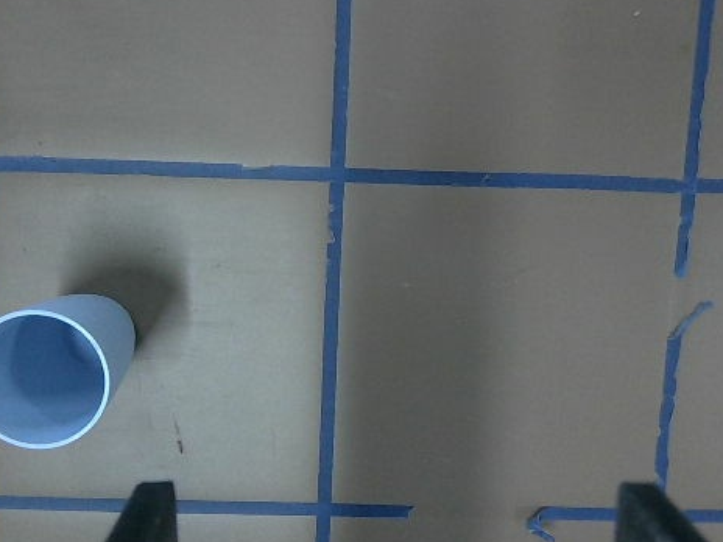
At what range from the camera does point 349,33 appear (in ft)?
1.54

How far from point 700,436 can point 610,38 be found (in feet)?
0.94

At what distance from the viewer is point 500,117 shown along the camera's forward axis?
0.48 m

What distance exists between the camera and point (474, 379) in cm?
51.2

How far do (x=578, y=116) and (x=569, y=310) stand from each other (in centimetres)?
13.3

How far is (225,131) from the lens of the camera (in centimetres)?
47.4

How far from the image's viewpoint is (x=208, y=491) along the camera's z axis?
1.688 ft

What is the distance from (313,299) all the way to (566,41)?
0.24m

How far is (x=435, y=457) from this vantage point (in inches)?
20.47

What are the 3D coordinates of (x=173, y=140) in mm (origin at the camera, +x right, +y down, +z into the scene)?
(-125, -86, 473)

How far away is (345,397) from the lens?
50.9cm

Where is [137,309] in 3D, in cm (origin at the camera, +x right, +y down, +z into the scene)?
(-15.3, 2.6, 49.1)

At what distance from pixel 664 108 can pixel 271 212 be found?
0.27 metres

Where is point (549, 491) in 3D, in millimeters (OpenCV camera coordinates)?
(134, 157, 529)

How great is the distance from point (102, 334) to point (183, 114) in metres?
0.15

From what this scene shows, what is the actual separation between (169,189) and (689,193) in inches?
13.90

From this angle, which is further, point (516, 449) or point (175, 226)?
point (516, 449)

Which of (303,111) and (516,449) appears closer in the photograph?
(303,111)

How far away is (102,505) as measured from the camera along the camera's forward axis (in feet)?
1.68

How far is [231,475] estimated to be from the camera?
0.51 m
